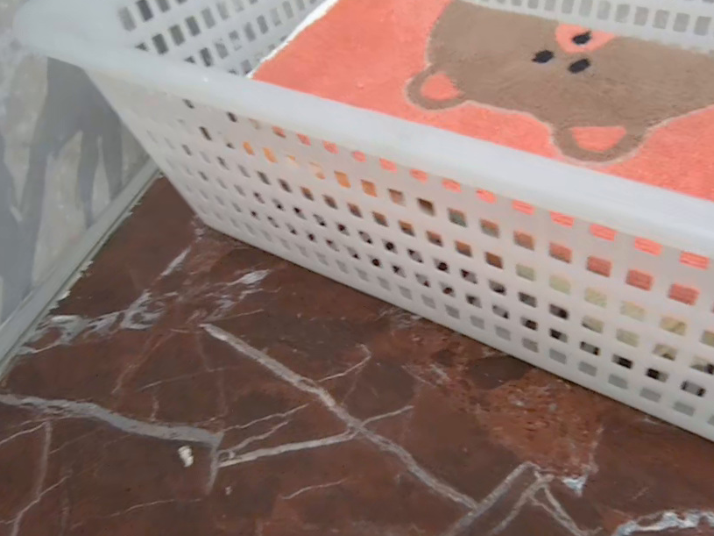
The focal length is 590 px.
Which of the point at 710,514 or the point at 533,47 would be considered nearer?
the point at 710,514

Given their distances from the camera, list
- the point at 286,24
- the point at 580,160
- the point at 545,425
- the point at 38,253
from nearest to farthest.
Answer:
the point at 545,425, the point at 580,160, the point at 286,24, the point at 38,253

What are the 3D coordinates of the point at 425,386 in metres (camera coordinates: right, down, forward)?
(0.027, 0.043, 0.224)

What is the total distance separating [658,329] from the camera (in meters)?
0.153

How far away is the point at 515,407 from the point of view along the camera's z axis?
212mm

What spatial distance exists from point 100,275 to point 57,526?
0.407ft

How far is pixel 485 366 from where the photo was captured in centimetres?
22.7

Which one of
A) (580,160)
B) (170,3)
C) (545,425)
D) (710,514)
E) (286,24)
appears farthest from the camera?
(286,24)

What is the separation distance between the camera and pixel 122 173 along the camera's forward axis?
1.468 feet

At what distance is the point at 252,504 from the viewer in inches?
7.82

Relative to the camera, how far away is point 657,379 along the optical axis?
0.566 feet

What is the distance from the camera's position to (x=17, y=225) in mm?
370

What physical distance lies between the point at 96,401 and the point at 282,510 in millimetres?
94

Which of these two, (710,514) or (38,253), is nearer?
(710,514)

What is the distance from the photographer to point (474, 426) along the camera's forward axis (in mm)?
208

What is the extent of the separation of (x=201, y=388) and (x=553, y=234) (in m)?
0.153

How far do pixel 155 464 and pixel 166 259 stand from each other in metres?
0.113

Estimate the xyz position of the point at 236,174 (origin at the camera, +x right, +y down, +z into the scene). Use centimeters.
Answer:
(-4.5, -3.2, 23.6)

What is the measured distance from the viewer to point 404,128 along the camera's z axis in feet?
0.489

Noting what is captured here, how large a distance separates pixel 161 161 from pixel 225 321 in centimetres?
7.1

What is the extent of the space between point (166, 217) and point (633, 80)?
0.240 meters

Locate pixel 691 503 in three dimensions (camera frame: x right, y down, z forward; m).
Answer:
(0.108, 0.071, 0.175)

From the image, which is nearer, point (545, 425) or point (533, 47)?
point (545, 425)
